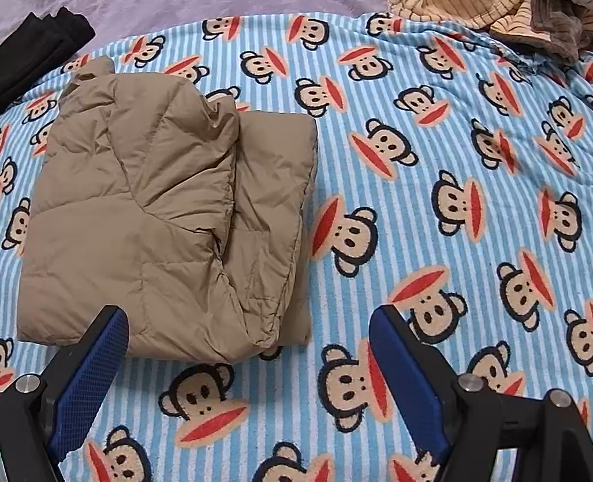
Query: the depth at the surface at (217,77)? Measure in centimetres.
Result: 48.0
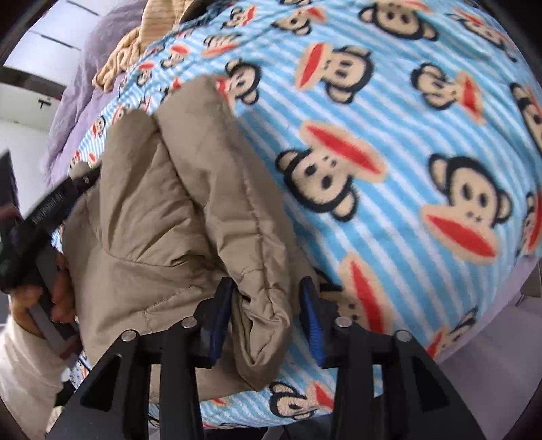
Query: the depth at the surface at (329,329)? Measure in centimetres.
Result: 7.5
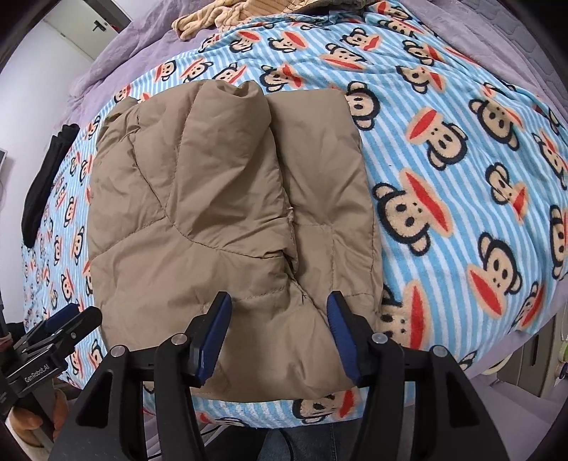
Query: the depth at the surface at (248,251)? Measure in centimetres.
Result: 12.9
